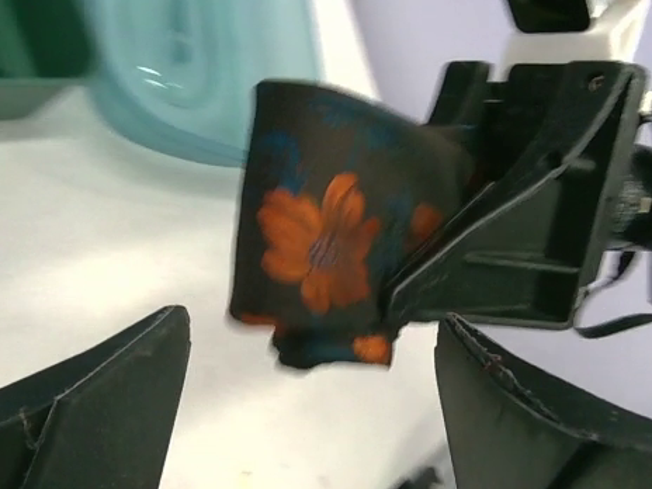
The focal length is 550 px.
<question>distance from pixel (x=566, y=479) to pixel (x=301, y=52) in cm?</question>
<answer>63.0 centimeters.</answer>
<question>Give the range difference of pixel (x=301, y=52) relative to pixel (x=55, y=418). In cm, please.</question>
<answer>56.1 centimeters.</answer>
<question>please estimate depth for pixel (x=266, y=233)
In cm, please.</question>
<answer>16.0 centimeters.</answer>
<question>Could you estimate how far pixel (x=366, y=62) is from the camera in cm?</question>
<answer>81.8 centimeters.</answer>
